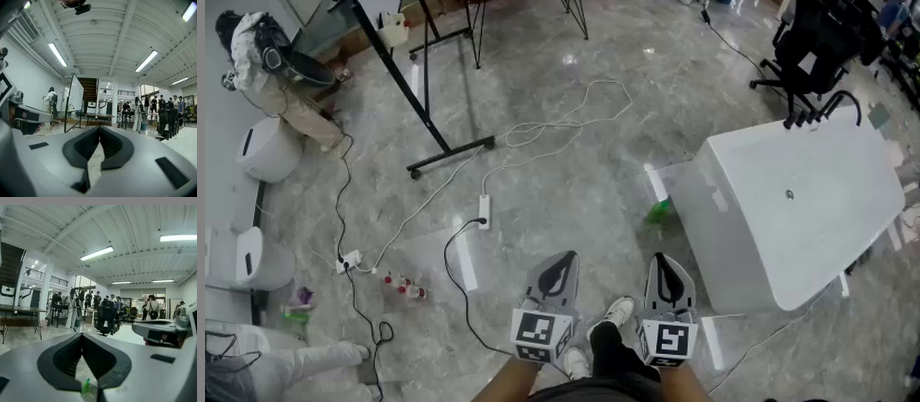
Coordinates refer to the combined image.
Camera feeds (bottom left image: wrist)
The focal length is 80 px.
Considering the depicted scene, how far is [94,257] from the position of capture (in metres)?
2.846

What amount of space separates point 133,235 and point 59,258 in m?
2.899

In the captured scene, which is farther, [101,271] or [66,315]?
[101,271]

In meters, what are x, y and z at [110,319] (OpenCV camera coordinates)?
(0.338, 0.430, 2.105)

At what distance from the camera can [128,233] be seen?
1.610 metres

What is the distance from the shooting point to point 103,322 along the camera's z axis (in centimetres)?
209.7

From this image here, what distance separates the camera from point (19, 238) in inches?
45.11

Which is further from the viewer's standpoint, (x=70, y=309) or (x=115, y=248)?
(x=70, y=309)

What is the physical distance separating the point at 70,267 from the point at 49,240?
169.9 centimetres

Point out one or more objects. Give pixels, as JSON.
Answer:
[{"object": "bottle", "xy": [84, 386]}]

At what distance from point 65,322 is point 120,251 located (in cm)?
377.9

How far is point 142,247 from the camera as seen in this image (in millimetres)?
2055

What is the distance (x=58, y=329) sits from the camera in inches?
98.20

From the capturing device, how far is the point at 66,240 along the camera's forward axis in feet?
6.016

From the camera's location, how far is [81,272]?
4.049 metres

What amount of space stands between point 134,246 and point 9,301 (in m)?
4.898

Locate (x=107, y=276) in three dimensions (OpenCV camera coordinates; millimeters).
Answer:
(588, -1733, 4915)

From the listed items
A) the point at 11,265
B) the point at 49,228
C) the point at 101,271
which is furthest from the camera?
the point at 101,271
